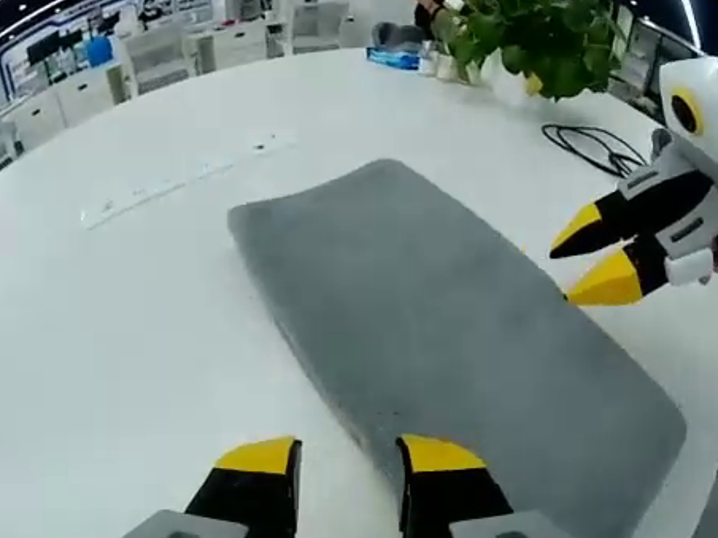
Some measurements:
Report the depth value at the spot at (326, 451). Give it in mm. 161 millimeters
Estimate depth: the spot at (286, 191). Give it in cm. 32.5 centimeters
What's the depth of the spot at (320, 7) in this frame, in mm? 2016 millimeters
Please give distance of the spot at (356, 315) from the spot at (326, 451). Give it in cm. 8.4 centimeters
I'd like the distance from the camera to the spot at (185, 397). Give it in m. 0.176 meters
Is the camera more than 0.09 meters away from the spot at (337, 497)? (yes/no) yes
